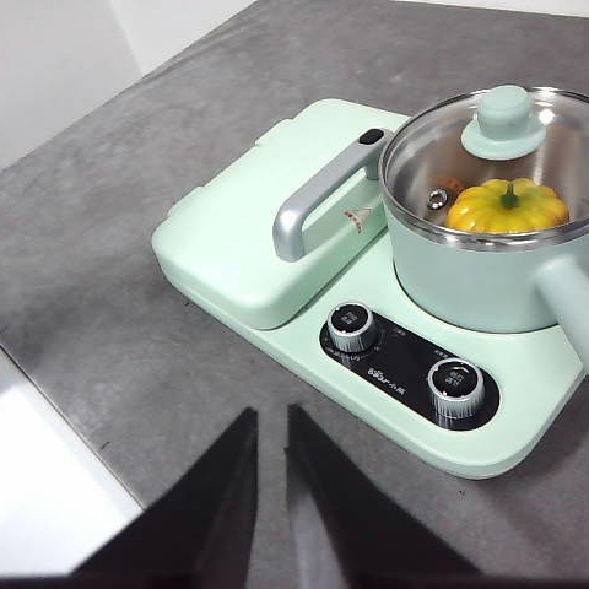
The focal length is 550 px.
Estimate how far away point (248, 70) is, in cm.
86.2
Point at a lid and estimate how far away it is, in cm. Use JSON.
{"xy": [569, 147], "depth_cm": 37.2}
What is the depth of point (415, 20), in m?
0.827
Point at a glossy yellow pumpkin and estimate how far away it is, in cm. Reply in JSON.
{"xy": [520, 205], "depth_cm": 37.5}
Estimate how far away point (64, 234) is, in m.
0.692
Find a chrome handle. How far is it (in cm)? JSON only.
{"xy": [362, 153], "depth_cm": 43.6}
